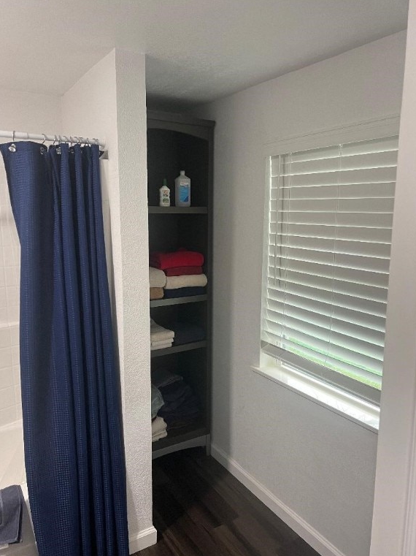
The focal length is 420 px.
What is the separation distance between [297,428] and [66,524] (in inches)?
45.3

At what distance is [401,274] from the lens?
0.56 meters

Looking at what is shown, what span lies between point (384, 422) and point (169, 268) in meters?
1.92

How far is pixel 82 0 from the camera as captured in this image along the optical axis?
50.2 inches

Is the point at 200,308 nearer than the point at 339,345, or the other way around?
the point at 339,345

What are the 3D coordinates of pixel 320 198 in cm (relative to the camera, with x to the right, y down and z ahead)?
(52, -37, 194)

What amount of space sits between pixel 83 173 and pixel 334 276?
119cm

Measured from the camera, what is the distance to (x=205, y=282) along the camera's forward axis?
2.55 m

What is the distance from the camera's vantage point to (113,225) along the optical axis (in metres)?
1.86

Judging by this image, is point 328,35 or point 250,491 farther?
point 250,491

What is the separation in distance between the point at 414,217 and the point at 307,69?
1660mm

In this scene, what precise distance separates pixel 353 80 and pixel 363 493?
1.75 metres

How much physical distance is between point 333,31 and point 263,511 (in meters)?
2.33

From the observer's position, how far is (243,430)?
100 inches

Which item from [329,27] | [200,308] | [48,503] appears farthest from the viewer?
[200,308]

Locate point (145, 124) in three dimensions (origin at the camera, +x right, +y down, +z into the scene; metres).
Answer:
(-0.27, -0.66, 1.81)

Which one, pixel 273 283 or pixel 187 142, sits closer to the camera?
pixel 273 283

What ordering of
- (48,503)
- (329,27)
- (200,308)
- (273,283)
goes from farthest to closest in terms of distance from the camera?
(200,308) > (273,283) > (48,503) > (329,27)

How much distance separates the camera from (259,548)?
207 cm

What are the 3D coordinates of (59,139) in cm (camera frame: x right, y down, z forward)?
(-61, -57, 171)

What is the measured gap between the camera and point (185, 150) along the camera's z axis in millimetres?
2732

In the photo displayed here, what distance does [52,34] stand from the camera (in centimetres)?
153

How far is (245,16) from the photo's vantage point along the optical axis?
4.54 ft
